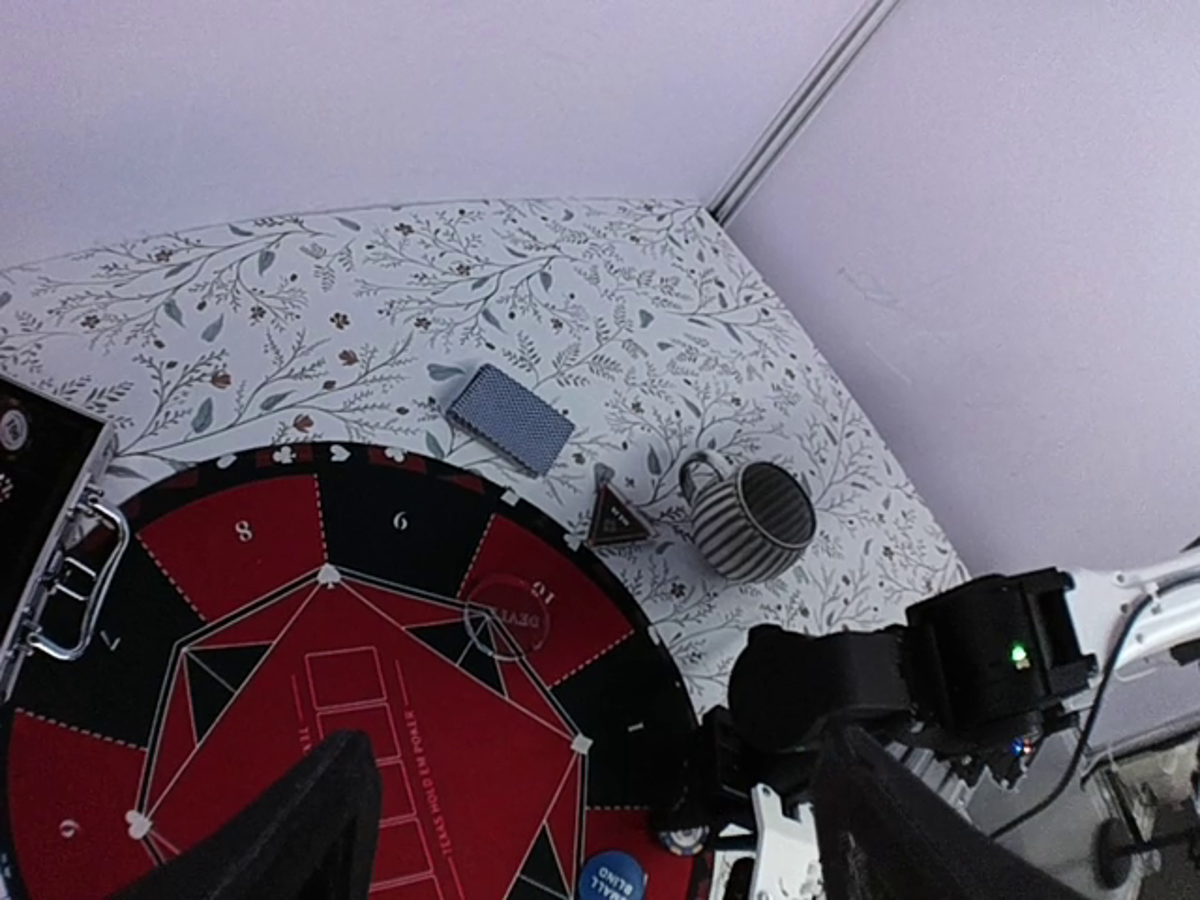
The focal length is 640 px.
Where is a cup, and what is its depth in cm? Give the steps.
Location: (752, 510)
Edge pixels: (739, 468), (768, 579)
Size in the image = √((768 − 739)² + (579 − 468)²) = 115 px
True size ≈ 9.5 cm
Distance = focal length × true size ÷ size in the image = 640 × 9.5 ÷ 115 = 52.9 cm
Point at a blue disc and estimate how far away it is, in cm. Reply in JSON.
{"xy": [614, 876], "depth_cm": 35.3}
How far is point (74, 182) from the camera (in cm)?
35.5
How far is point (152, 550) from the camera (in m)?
0.34
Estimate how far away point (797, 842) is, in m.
0.30
